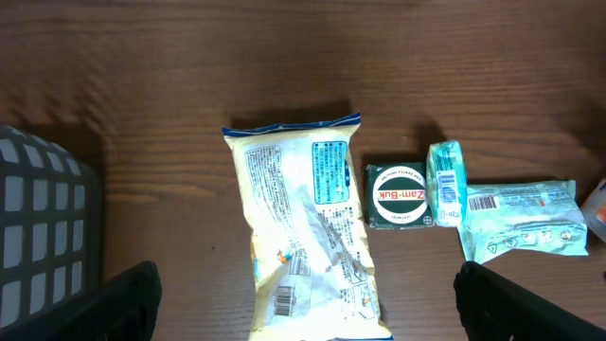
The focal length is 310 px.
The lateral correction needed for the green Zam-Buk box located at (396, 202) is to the right.
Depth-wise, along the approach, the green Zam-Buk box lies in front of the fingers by eighteen centimetres.
